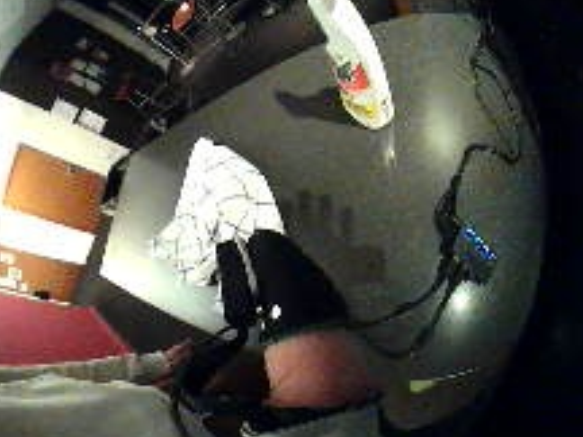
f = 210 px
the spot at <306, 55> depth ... 464 millimetres.
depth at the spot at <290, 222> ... 387 millimetres.
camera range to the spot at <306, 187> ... 392 millimetres.
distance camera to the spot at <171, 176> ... 576 millimetres.
